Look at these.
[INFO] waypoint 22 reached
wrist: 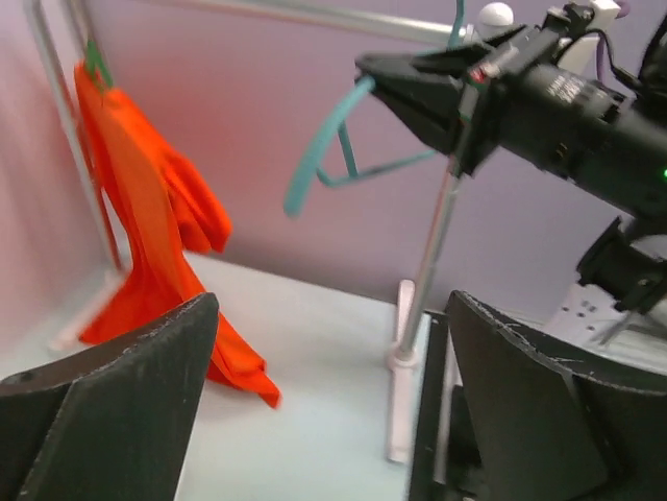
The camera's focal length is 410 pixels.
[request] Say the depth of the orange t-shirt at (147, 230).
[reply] 57.6 cm
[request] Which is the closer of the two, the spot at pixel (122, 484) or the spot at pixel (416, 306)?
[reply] the spot at pixel (122, 484)
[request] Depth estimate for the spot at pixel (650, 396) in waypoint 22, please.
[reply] 5.5 cm
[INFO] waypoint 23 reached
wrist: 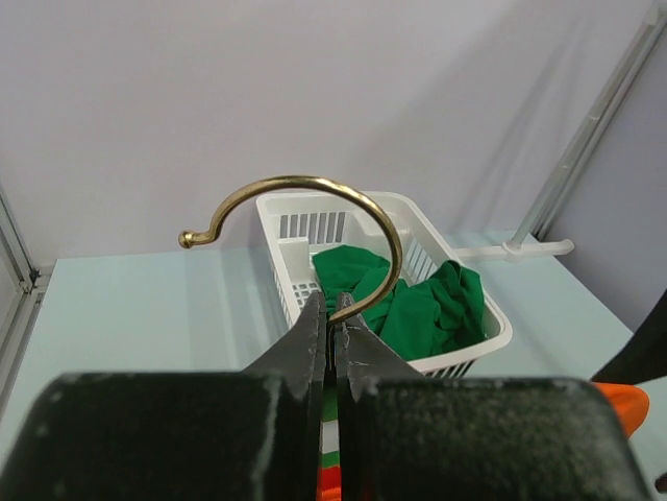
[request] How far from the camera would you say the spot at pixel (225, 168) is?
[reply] 73.7 cm
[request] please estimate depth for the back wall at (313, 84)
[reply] 68.6 cm
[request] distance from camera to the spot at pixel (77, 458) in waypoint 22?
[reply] 7.0 cm
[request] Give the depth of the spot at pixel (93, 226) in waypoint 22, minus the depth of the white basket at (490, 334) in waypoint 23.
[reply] 21.8 cm
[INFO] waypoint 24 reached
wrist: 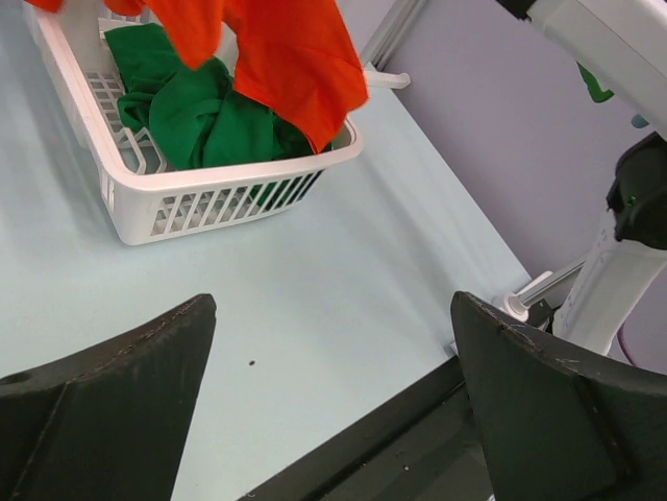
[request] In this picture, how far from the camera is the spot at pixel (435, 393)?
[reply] 55.1 cm
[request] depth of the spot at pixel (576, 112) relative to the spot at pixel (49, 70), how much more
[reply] 25.2 cm
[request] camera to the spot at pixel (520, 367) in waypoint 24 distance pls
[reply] 9.4 cm
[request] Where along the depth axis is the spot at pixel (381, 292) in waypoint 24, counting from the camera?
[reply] 60.2 cm
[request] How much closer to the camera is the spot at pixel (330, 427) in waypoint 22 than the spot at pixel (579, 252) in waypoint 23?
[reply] 36.2 cm
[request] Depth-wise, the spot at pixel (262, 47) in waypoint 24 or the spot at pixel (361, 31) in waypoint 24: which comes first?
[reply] the spot at pixel (262, 47) in waypoint 24
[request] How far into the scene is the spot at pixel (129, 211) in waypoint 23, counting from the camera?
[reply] 73.5 cm
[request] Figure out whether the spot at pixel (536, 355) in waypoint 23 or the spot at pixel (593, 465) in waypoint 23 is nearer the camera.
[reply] the spot at pixel (593, 465) in waypoint 23
